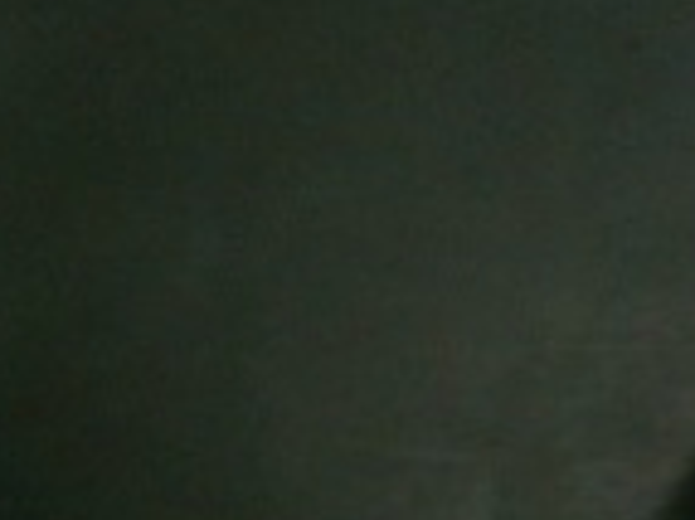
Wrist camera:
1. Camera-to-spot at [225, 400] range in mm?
85mm
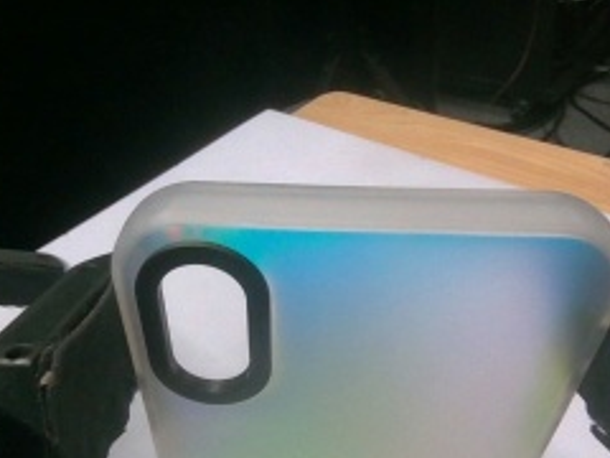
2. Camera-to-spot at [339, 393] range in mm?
78mm
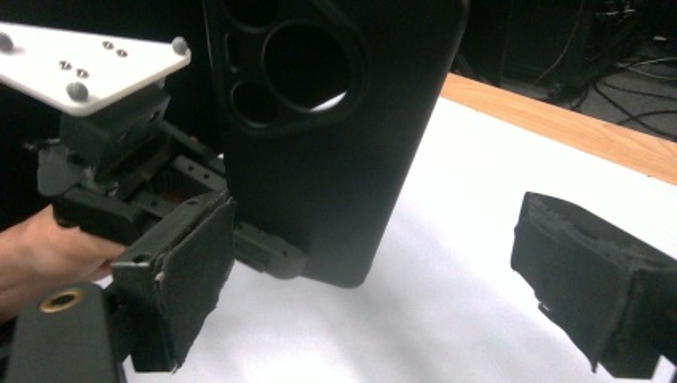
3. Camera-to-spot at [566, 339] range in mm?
241mm
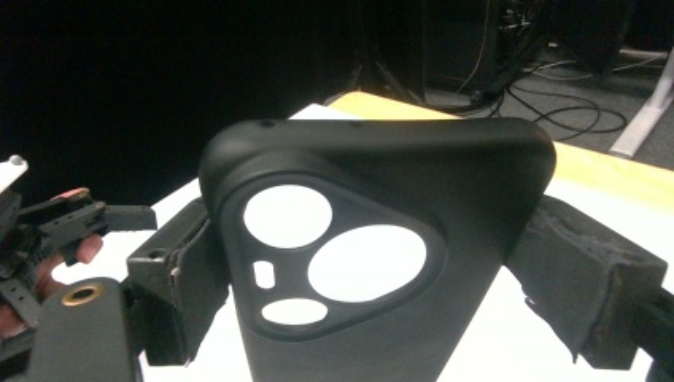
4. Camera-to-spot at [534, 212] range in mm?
81mm
